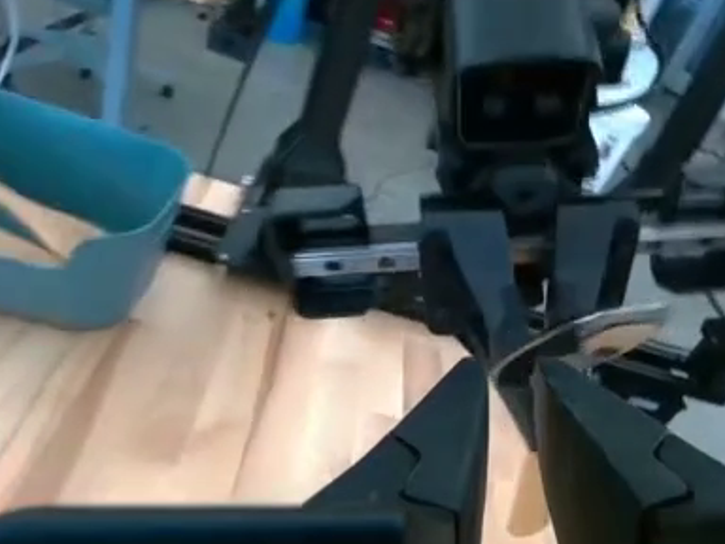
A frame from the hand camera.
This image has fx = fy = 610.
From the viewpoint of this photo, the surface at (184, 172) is 630 mm away.
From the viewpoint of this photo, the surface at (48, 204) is 690 mm away.
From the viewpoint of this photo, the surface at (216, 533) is 36 mm away.
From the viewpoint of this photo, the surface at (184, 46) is 3538 mm away.
